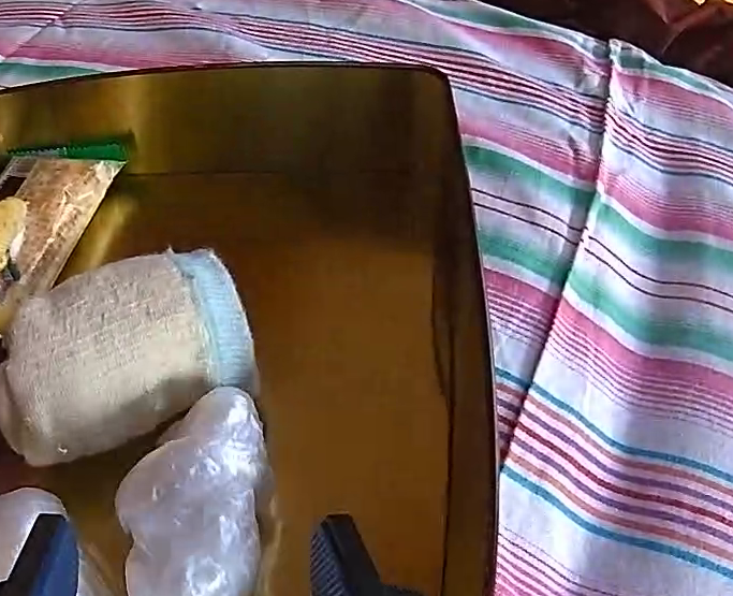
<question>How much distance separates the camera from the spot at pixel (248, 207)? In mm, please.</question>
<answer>~255 millimeters</answer>
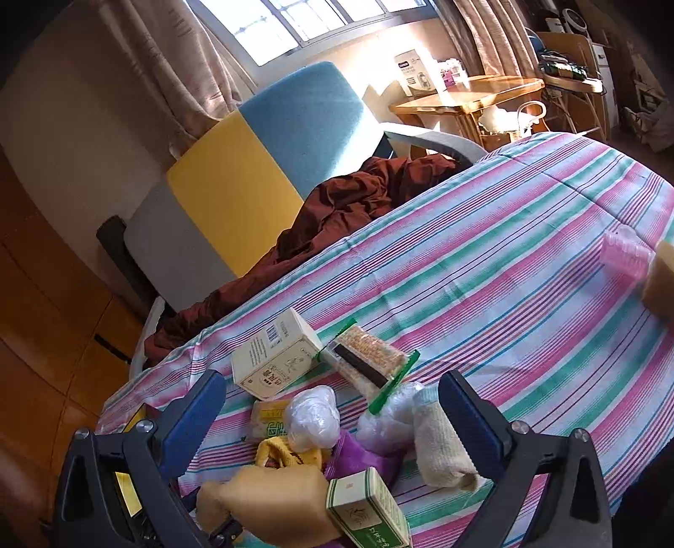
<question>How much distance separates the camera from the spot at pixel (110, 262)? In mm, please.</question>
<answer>~1070 millimeters</answer>
